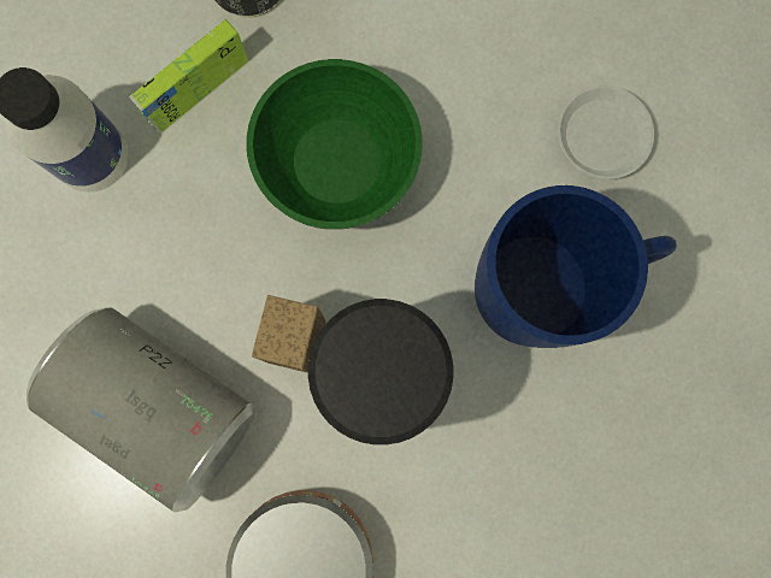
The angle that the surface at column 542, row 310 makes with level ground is 0°.
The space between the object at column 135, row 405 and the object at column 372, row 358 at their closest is 40 mm.
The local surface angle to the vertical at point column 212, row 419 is 55°.
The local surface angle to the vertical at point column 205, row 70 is 0°.
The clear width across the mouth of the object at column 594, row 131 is 60 mm.
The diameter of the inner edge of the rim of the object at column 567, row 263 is 77 mm.
